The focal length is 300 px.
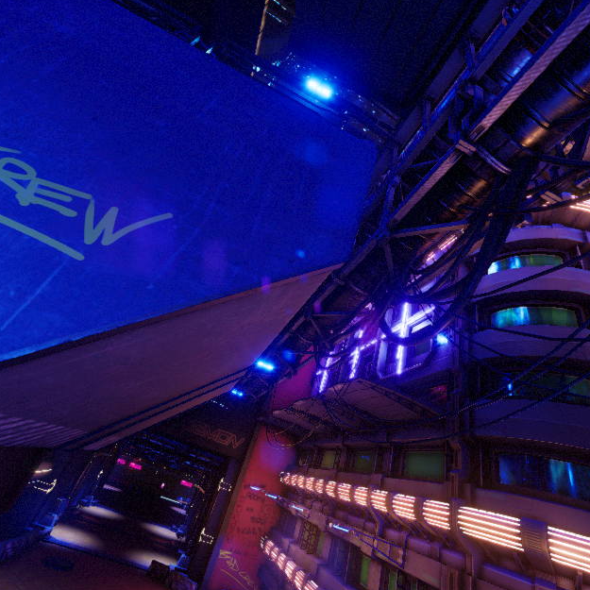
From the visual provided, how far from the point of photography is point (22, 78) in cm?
353

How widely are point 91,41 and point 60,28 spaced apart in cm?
37

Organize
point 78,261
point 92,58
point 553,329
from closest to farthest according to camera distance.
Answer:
point 78,261 < point 92,58 < point 553,329

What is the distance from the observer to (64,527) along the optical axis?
2643 cm

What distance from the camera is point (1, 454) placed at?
4717 millimetres

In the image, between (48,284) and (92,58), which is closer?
(48,284)

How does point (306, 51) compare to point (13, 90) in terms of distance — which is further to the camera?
point (306, 51)

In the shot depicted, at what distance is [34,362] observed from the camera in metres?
2.70

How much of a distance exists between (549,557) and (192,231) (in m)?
11.6

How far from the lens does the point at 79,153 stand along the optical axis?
3341 mm

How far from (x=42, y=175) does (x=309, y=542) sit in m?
23.0

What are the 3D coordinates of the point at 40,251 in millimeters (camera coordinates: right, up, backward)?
(-2319, 394, -2755)

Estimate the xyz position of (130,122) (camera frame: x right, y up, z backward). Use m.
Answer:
(-2.04, 2.14, -3.77)

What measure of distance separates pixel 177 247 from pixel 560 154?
7.14 metres

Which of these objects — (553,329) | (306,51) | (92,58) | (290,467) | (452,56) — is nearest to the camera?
(92,58)

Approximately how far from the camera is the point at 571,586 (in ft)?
25.5

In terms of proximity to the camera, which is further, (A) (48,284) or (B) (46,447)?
(B) (46,447)

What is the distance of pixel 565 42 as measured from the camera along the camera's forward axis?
4.04 m

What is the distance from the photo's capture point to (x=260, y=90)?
497 centimetres

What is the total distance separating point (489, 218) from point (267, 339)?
17.2 ft

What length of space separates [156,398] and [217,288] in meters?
4.95

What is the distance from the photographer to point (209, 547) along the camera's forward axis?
24.6 m

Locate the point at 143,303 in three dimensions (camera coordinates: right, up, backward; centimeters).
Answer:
(-143, -8, -285)
